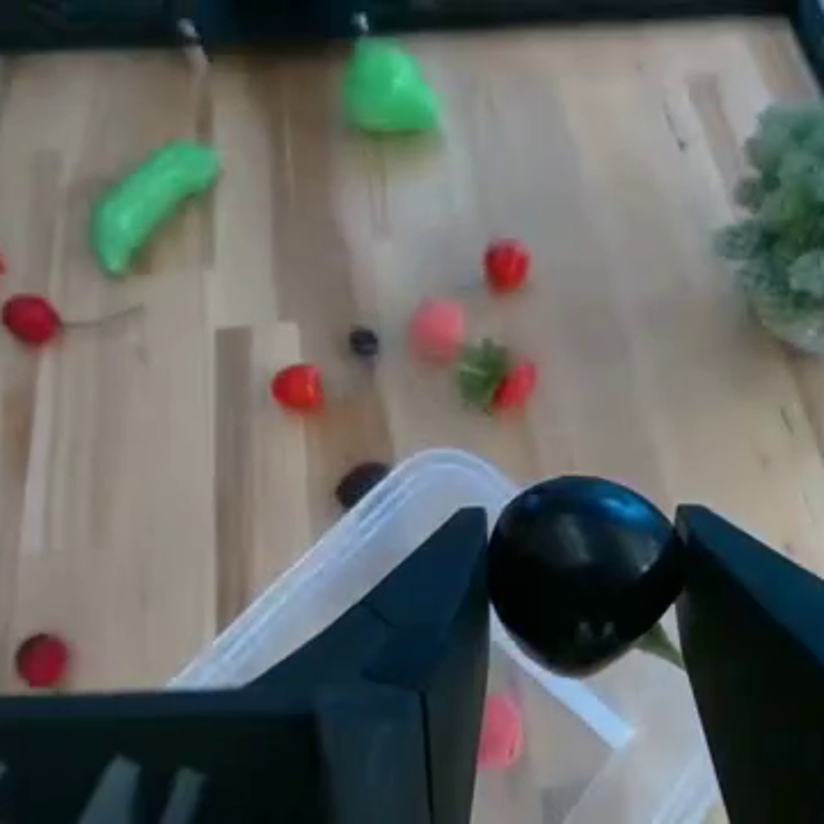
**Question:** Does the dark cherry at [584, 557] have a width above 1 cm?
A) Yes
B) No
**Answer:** A

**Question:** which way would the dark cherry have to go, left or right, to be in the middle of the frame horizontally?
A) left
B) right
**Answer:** A

